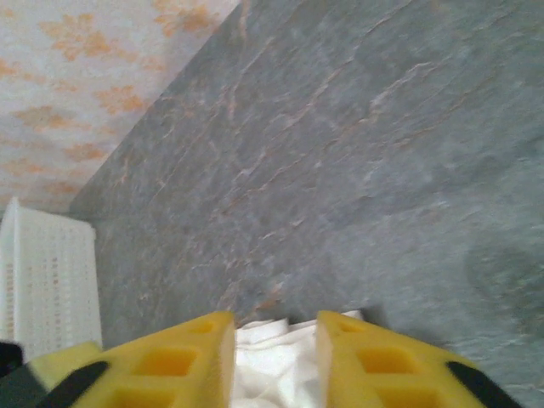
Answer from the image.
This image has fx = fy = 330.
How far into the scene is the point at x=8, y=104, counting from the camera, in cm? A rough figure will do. Close to 35 centimetres.
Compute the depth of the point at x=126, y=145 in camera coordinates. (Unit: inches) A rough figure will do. Roughly 18 inches from the viewpoint.
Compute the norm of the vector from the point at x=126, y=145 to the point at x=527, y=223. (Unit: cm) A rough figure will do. approx 44 centimetres
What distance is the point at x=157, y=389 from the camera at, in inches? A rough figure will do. Depth: 2 inches.
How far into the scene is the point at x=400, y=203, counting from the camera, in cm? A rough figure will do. Somewhere near 18 centimetres.
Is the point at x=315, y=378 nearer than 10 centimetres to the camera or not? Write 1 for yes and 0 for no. 0
